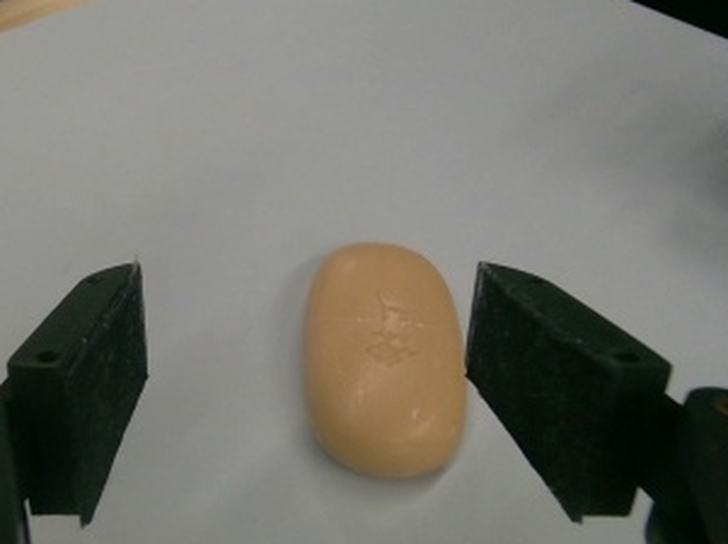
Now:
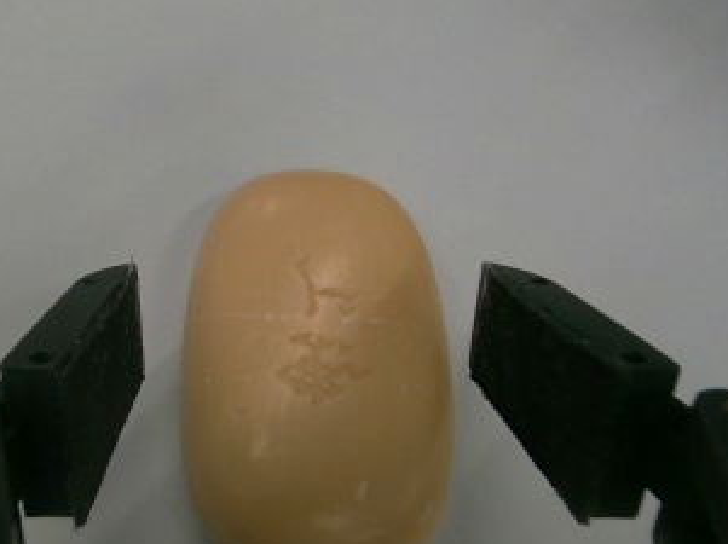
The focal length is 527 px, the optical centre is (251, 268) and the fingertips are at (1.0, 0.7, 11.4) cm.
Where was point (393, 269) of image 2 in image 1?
[430, 299]
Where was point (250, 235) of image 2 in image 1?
[343, 276]
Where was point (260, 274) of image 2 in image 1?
[350, 297]
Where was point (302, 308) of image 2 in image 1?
[378, 316]
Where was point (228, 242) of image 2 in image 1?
[329, 280]
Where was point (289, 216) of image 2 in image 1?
[367, 265]
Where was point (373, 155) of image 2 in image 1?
[417, 235]
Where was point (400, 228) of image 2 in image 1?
[434, 277]
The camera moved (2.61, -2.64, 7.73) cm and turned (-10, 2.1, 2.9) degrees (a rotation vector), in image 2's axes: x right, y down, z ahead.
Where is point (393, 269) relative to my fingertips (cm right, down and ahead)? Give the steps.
Match in image 1: (430, 299)
Lens distortion: small
Without the rotation = (430, 299) rotated by (10, -2.1, -2.9) degrees = (409, 198)
Shift in y = 198 - 269 = -71 px
Pixels from centre = 198 - 268 = -70 px
Depth = (focal length * move down - pixels from centre * move ahead) / shift = (527 * (-2.64) - (-70) * 7.73) / (-71) = (-1391.28 - (-541.1)) / (-71) = -850.18 / (-71) = 12.0 cm
Right of the camera = (x - centre x) * depth / focal length = (393 - 251) * 12.0 / 527 = 3.2 cm
Down from the camera = (y - centre y) * depth / focal length = (269 - 268) * 12.0 / 527 = 0.0 cm
Offset = (right, down, depth) - fingertips = (3.2, 0.0, 12.0) - (1.0, 0.7, 11.4) = (2.2, -0.7, 0.6) cm
Between the fingers? maybe
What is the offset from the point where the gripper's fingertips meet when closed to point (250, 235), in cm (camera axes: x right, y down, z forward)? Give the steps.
Match in image 1: (343, 276)
Lens distortion: small
Without the rotation = (343, 276) rotated by (10, -2.1, -2.9) degrees = (322, 179)
Shift in x = 322 - 250 = 72 px
Pixels from centre = 322 - 251 = 71 px
Depth = (focal length * move right - pixels from centre * move ahead) / shift = (527 * 2.61 - 71 * 7.73) / 72 = (1375.47 - 548.83) / 72 = 826.64 / 72 = 11.5 cm
Right of the camera = (x - centre x) * depth / focal length = (250 - 251) * 11.5 / 527 = 0.0 cm
Down from the camera = (y - centre y) * depth / focal length = (235 - 268) * 11.5 / 527 = -0.7 cm
Offset = (right, down, depth) - fingertips = (0.0, -0.7, 11.5) - (1.0, 0.7, 11.4) = (-1.0, -1.4, 0.1) cm
Between the fingers? maybe
